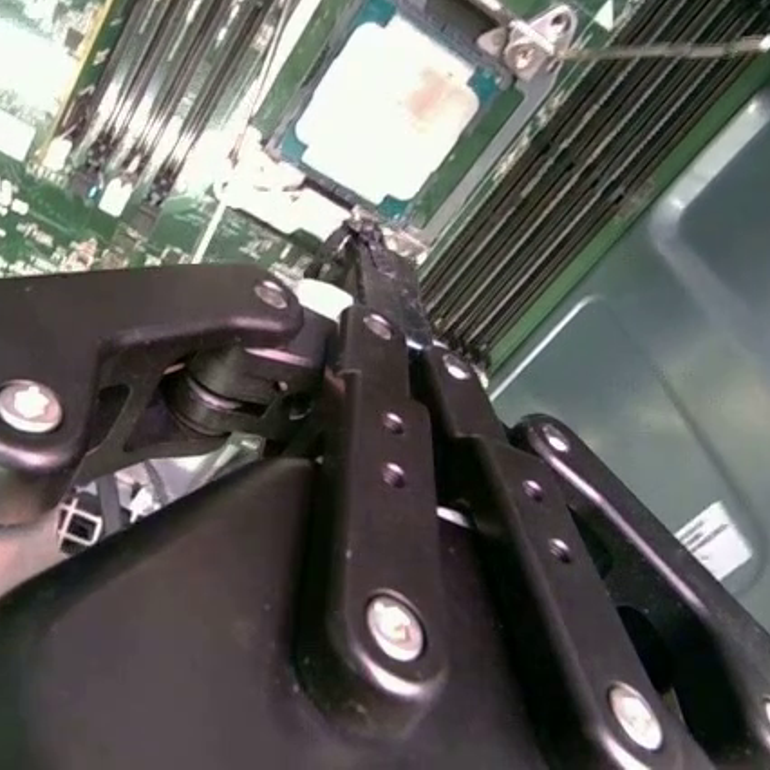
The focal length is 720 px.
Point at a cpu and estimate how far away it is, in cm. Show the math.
Pixel: (400, 103)
Edge pixels: (338, 183), (436, 41)
Apparent size = √((436 − 338)² + (183 − 41)²) = 173 px
True size ≈ 4.9 cm
Depth = focal length × true size ÷ apparent size = 720 × 4.9 ÷ 173 = 20.4 cm
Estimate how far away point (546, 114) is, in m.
0.218
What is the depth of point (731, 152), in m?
0.219
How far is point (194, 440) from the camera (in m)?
0.114
